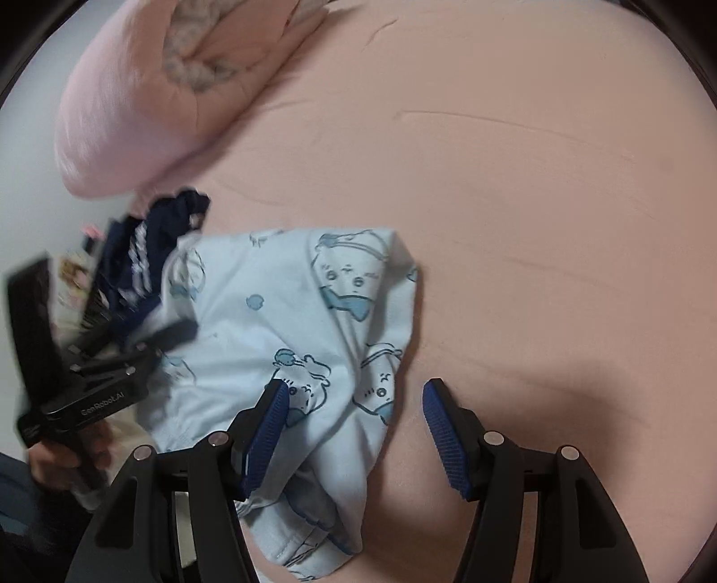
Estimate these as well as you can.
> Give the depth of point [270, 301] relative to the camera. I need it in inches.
5.2 inches.
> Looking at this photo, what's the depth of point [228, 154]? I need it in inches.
11.5 inches.
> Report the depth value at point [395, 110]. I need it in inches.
7.4 inches.
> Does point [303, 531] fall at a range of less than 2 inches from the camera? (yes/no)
No.
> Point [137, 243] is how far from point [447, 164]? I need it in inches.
11.4 inches.
